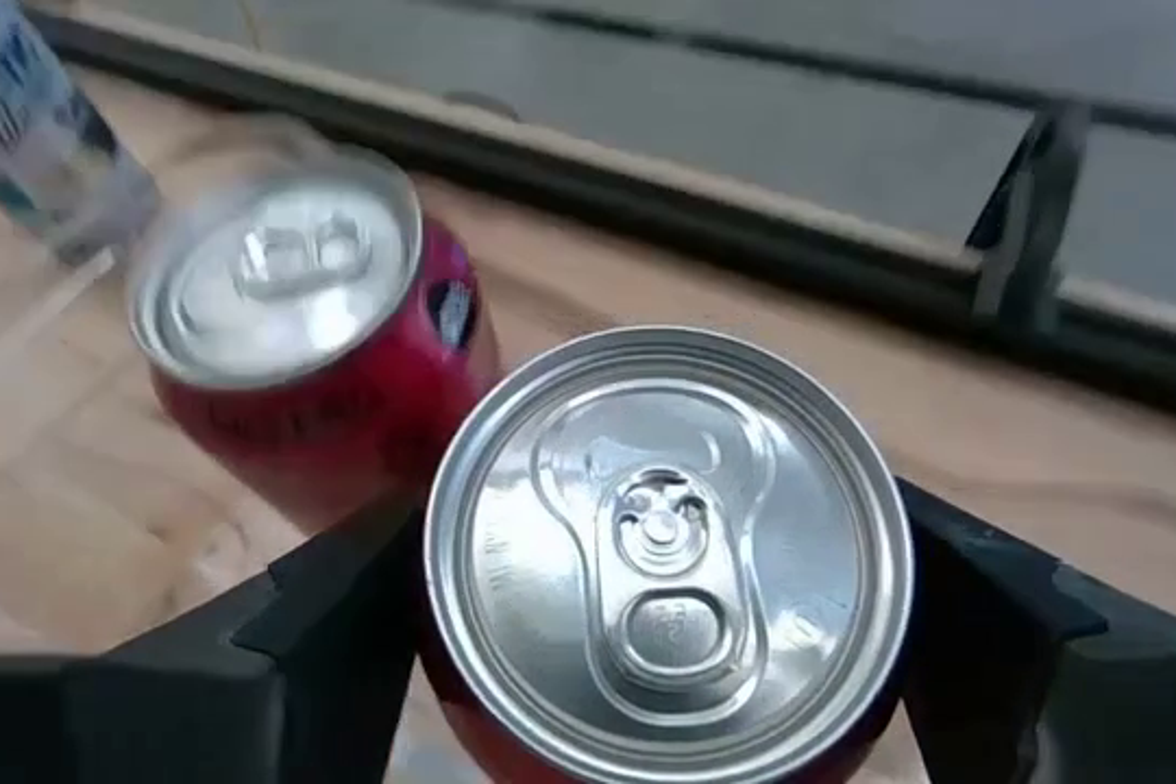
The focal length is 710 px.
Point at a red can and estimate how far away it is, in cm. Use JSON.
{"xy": [312, 325], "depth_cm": 11.8}
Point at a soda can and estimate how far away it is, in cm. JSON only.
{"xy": [669, 552], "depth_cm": 7.9}
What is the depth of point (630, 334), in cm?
9.2
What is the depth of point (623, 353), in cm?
9.2
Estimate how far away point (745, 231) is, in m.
0.269
